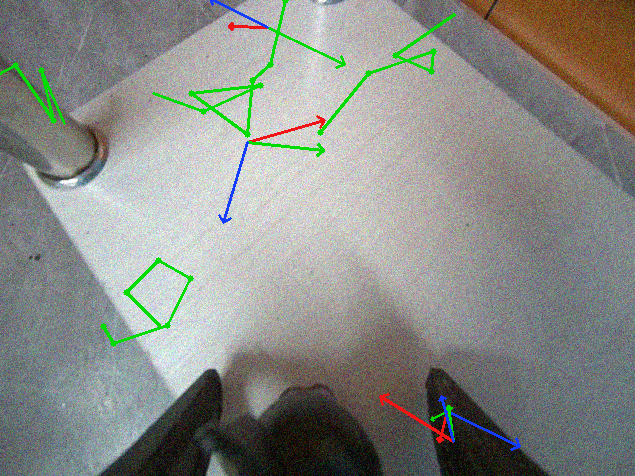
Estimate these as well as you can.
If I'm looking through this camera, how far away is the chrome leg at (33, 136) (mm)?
98mm
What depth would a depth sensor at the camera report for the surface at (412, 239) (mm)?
116mm
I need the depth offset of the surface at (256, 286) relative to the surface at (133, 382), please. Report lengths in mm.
-51mm
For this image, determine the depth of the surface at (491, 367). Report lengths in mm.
103mm
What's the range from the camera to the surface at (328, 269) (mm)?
112mm
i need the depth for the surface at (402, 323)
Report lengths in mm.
107mm
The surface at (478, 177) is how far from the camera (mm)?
123mm
